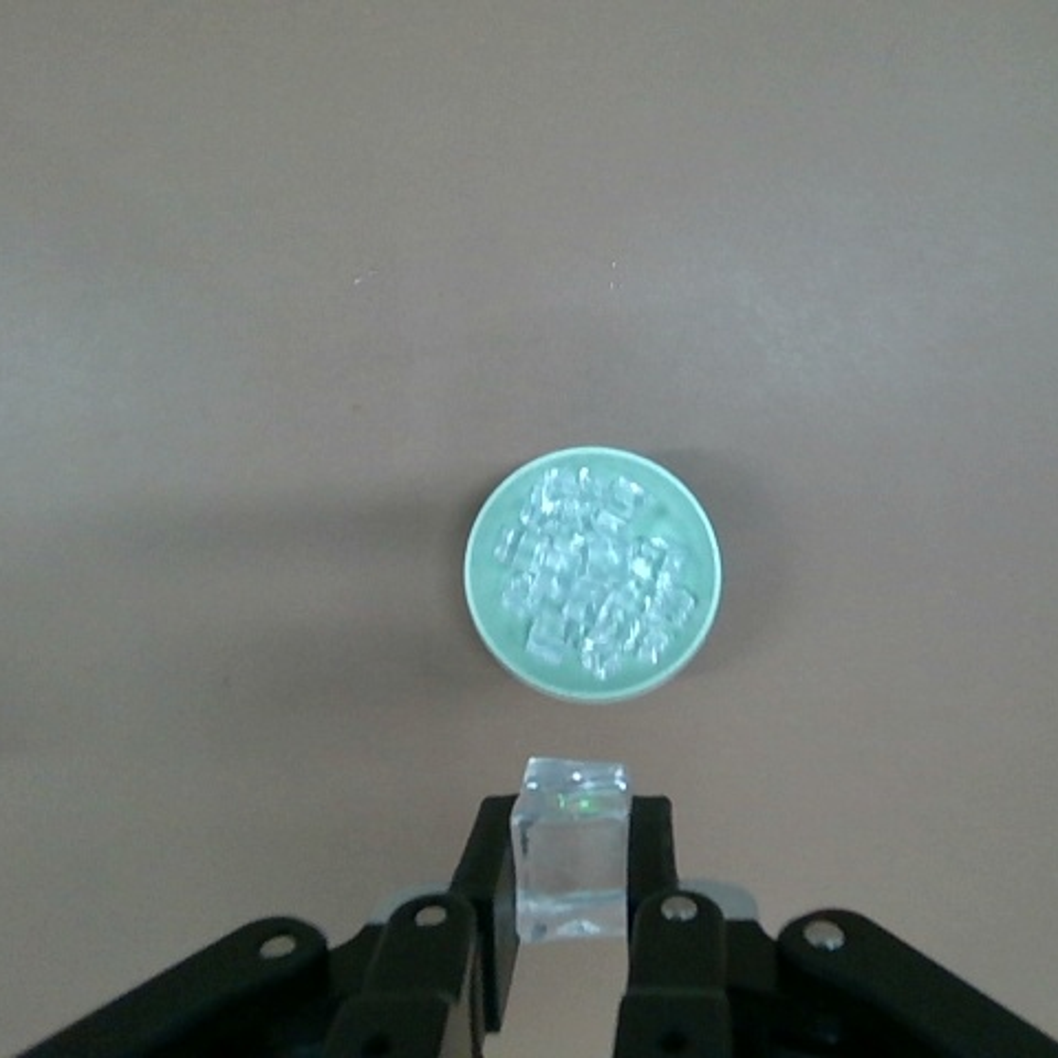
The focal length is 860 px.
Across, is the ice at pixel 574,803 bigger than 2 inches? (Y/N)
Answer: N.
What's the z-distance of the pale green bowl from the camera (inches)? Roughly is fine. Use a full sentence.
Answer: From the viewpoint of this photo, the pale green bowl is 19 inches away.
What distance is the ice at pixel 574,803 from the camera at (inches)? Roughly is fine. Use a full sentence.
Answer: The depth of the ice at pixel 574,803 is 6 inches.
